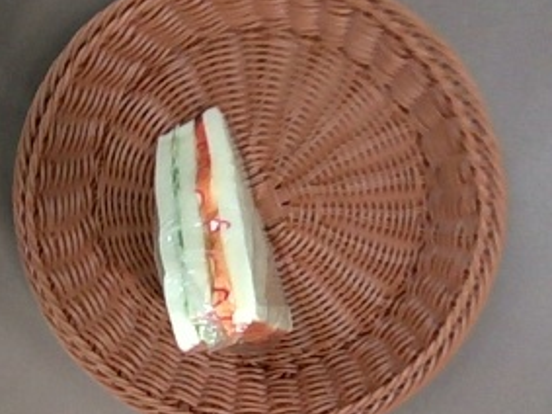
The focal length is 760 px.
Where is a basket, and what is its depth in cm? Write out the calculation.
Location: (400, 96)
Edge pixels: (62, 50), (453, 351)
Apparent size = sqrt((453 - 62)^2 + (351 - 50)^2) = 493 px
True size ≈ 29.2 cm
Distance = focal length * true size / apparent size = 760 * 29.2 / 493 = 45.0 cm
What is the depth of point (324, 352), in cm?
50.4
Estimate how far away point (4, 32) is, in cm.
49.8
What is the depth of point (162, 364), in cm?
50.2
